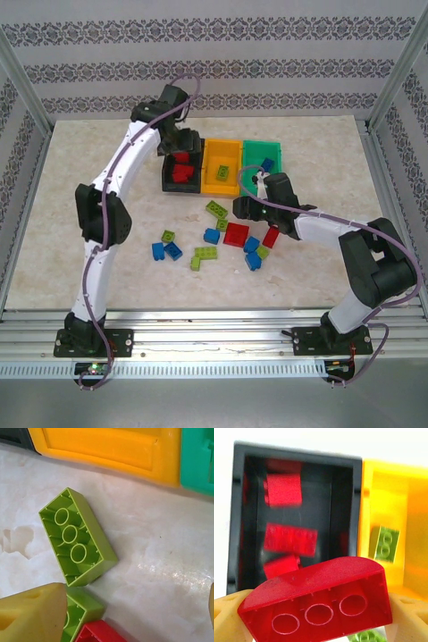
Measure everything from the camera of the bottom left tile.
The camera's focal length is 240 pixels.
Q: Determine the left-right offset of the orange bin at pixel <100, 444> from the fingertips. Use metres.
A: I need to move sideways to line up with the orange bin at pixel <100, 444>, and the move is 0.023 metres left.
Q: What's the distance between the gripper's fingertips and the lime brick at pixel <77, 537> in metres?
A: Measured from the fingertips, the lime brick at pixel <77, 537> is 0.083 metres away.
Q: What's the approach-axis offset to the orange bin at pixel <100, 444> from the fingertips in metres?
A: The fingertips would draw even with the orange bin at pixel <100, 444> after a forward move of 0.085 metres.
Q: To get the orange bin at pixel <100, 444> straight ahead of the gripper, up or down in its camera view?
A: In image space, the end effector points at the orange bin at pixel <100, 444> after moving up.
